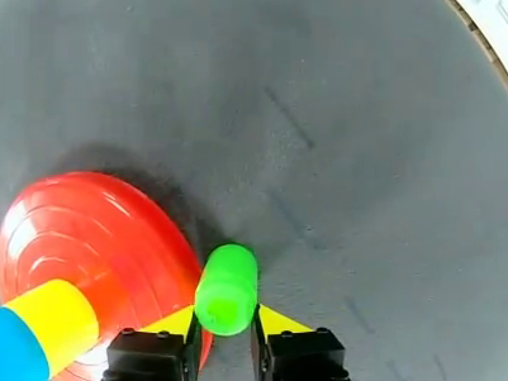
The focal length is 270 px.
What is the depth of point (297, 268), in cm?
13.8
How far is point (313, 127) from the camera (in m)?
0.130
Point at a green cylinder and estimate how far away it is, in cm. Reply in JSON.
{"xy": [226, 289], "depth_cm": 8.7}
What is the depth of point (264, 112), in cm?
13.2
